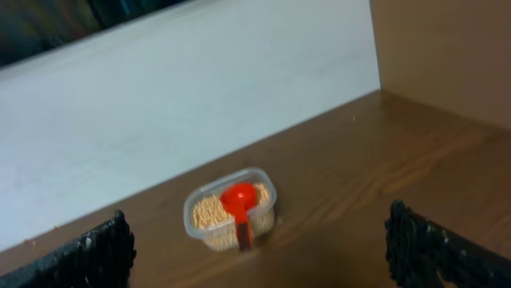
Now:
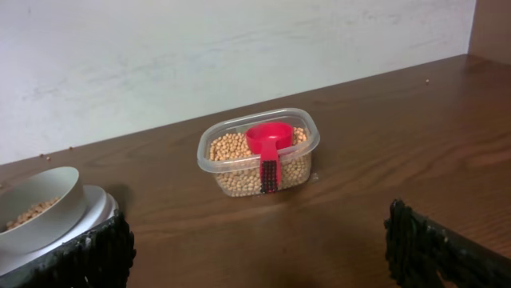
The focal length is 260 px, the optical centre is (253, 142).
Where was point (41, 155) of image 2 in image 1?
[26, 241]
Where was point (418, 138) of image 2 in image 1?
[350, 173]
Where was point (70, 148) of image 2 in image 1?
[55, 228]
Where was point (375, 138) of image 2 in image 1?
[320, 177]
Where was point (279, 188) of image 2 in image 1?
[253, 239]
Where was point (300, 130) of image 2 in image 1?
[261, 185]
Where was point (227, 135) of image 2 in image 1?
[205, 200]
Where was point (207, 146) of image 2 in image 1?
[191, 213]
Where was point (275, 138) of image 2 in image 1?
[243, 197]
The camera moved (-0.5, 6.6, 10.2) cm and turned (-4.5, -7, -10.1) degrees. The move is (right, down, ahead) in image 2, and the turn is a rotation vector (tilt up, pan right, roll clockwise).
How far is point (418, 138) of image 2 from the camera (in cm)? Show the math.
Same point in image 1: (350, 173)
Lens distortion: small
With the camera's turn undone = (350, 173) rotated by (4.5, 7, 10.1) degrees = (381, 174)
Disparity in x = 381 − 418 = -37 px
Pixels from centre = 381 − 253 = 128 px
Depth = (focal length × move right − pixels from centre × move ahead) ÷ disparity = (260 × (-0.5) − 128 × 10.2) ÷ (-37) = (-130 − 1305.6) ÷ (-37) = -1435.6 ÷ (-37) = 38.8 cm
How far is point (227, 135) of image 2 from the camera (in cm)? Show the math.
Same point in image 1: (205, 200)
Lens distortion: small
With the camera's turn undone = (205, 200) rotated by (4.5, 7, 10.1) degrees = (230, 172)
Disparity in y = 172 − 135 = 37 px
Pixels from centre = 172 − 142 = 30 px
Depth = (focal length × move down − pixels from centre × move ahead) ÷ disparity = (260 × 6.6 − 30 × 10.2) ÷ 37 = (1716 − 306) ÷ 37 = 1410 ÷ 37 = 38.1 cm
